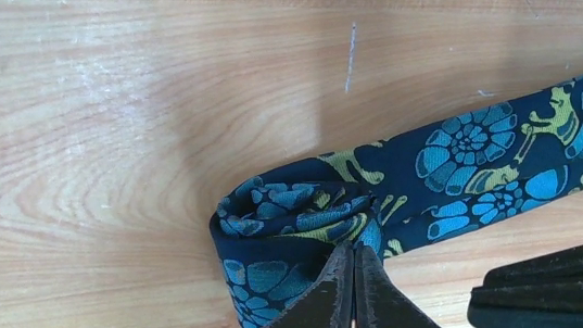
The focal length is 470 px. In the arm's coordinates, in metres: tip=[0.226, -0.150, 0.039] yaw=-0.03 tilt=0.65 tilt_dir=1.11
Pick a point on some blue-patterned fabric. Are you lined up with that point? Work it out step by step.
Blue-patterned fabric: at (393, 194)
Where the gripper would land if it went straight down: (329, 221)
Error right in the picture ≈ 0.021 m
Error up in the picture ≈ 0.013 m
Picture right, in the arm's axes = (cos(yaw), sin(yaw)) = (cos(-0.03), sin(-0.03)) = (1.000, -0.030)
Picture up, in the arm's axes = (-sin(yaw), cos(yaw)) = (0.030, 1.000)
Move = error right * picture right + error up * picture up = 0.021 * (1.000, -0.030) + 0.013 * (0.030, 1.000) = (0.021, 0.012) m
New position = tip + move = (0.226, -0.150) + (0.021, 0.012) = (0.247, -0.138) m
Length of the move = sqrt(0.021^2 + 0.012^2) = 0.024 m
Lined up (within 0.02 m)? 0.024 >= 0.02, so no
